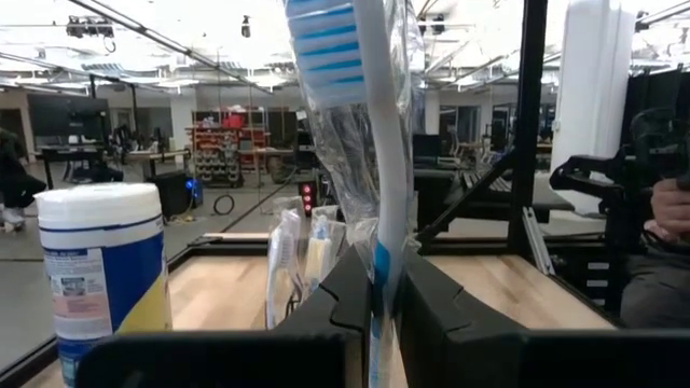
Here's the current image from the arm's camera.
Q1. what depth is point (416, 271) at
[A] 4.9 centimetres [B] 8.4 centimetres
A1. [B] 8.4 centimetres

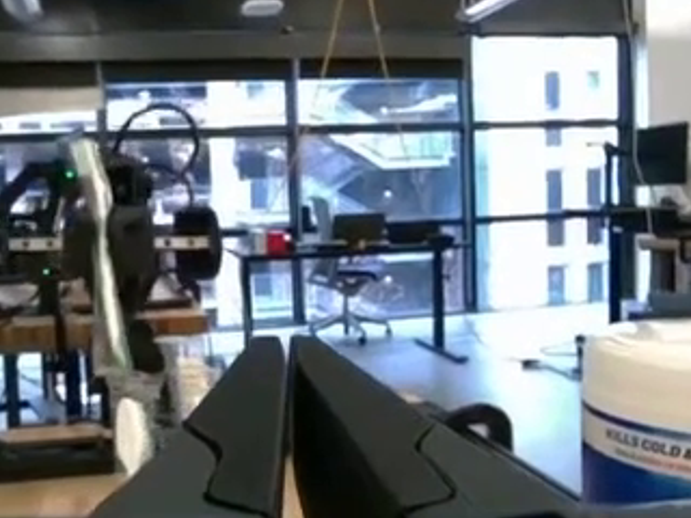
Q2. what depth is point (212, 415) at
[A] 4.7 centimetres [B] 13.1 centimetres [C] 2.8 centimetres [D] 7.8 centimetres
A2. [D] 7.8 centimetres

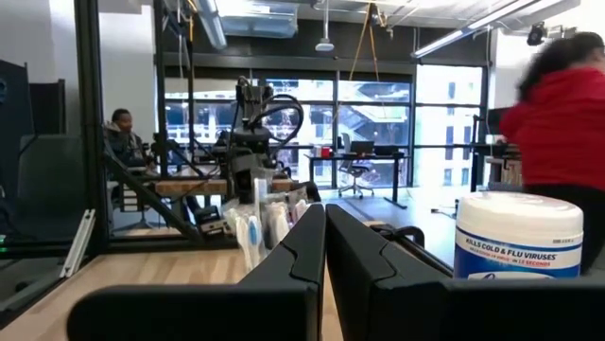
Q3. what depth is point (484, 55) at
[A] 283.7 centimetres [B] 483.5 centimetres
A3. [B] 483.5 centimetres

